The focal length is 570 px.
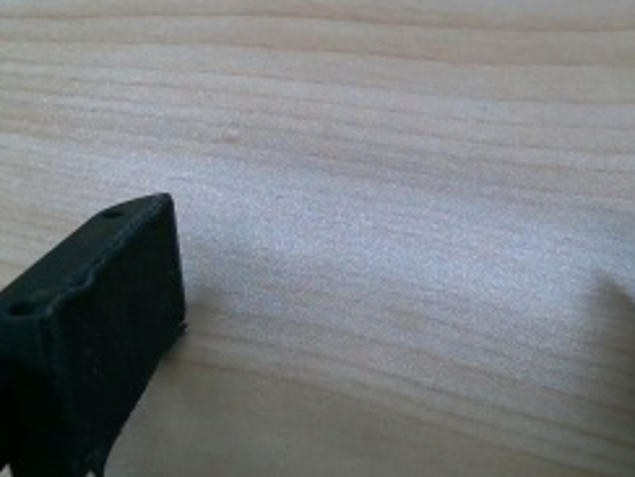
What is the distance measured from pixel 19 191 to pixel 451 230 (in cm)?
8.6

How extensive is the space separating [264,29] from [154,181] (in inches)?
1.74

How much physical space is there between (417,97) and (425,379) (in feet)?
0.194

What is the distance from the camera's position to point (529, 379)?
0.095 m

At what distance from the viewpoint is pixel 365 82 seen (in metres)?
0.122

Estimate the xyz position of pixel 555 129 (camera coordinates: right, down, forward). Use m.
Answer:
(0.050, -0.023, 0.114)

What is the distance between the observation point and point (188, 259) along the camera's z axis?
109mm

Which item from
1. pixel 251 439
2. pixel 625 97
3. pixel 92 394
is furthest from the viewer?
pixel 625 97

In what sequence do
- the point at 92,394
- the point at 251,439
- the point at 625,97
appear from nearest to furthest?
the point at 92,394 → the point at 251,439 → the point at 625,97

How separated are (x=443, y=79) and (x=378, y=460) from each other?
7.8 cm

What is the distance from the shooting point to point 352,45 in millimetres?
127

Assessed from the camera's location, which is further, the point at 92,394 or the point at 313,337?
the point at 313,337

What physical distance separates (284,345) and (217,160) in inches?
1.61

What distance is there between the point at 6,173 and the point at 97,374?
2.69 inches

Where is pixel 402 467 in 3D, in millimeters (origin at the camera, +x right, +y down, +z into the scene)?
(14, 37, 91)

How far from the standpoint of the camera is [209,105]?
4.83 inches

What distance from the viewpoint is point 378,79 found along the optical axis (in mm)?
122

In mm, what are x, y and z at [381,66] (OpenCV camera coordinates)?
(14, -38, 124)

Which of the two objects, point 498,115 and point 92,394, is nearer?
point 92,394

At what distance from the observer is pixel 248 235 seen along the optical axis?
0.360 feet

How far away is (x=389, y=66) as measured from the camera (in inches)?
4.87

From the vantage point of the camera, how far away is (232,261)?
108 millimetres

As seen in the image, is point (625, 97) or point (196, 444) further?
point (625, 97)
